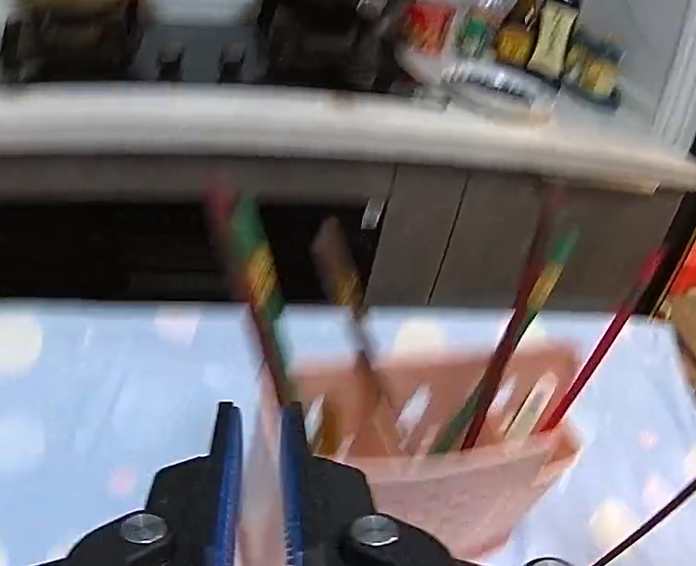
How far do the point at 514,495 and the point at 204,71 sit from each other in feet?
2.451

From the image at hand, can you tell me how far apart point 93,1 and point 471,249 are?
0.721 meters

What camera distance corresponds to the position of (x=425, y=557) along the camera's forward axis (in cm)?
7.2

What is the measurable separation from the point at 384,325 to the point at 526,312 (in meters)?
0.209

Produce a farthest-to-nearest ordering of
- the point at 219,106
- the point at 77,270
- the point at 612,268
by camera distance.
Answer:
1. the point at 612,268
2. the point at 77,270
3. the point at 219,106

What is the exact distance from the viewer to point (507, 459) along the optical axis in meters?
0.249

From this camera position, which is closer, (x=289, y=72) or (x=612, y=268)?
(x=289, y=72)

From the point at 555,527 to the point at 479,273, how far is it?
0.623 m

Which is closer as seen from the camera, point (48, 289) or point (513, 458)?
point (513, 458)

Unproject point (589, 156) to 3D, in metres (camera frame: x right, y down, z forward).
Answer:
(0.396, -0.198, 0.854)

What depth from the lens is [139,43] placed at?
0.887 m

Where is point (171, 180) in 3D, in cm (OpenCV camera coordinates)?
(-23.2, -13.6, 72.5)

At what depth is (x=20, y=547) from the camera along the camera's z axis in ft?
0.919

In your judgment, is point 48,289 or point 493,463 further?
point 48,289

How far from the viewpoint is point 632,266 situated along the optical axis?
1068mm

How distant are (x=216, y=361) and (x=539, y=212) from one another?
0.665 metres

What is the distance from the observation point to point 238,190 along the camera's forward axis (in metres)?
0.762

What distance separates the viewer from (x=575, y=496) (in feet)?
1.332

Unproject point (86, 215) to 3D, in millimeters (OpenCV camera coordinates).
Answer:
(-358, -94, 727)

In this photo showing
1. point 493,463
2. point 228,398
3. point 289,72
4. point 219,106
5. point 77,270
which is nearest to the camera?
point 493,463

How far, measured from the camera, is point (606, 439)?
462 mm

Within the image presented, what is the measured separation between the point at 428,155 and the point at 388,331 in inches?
15.00

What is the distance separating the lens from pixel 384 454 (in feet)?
0.970
